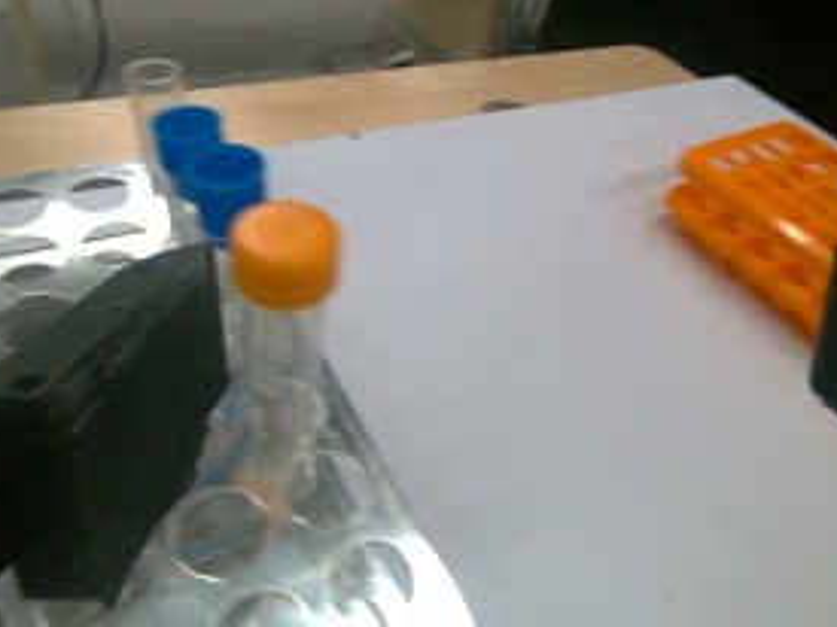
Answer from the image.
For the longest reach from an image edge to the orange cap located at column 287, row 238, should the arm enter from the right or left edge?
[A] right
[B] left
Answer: [A]
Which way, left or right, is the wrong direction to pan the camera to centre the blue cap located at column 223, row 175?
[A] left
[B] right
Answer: [B]
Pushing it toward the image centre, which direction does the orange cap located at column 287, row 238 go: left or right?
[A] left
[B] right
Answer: [B]
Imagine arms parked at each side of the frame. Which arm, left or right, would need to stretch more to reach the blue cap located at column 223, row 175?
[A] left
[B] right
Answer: [B]
